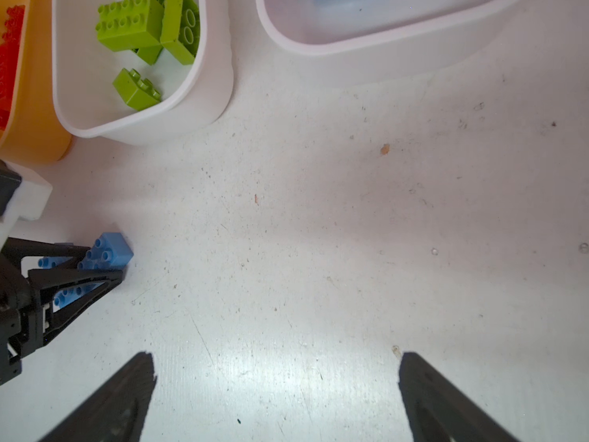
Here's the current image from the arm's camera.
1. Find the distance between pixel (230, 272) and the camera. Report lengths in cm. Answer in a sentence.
Relative to the camera, pixel (230, 272) sits at a depth of 23.3 cm.
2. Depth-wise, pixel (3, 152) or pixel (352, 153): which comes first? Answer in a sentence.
Comparing pixel (3, 152) and pixel (352, 153), the smaller distance from the camera belongs to pixel (352, 153).
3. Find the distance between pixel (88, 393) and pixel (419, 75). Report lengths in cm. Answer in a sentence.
Pixel (419, 75) lies at a distance from pixel (88, 393) of about 42.0 cm.
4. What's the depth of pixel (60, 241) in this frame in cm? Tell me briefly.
The picture puts pixel (60, 241) at a depth of 29.7 cm.
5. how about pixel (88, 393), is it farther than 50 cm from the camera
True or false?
false
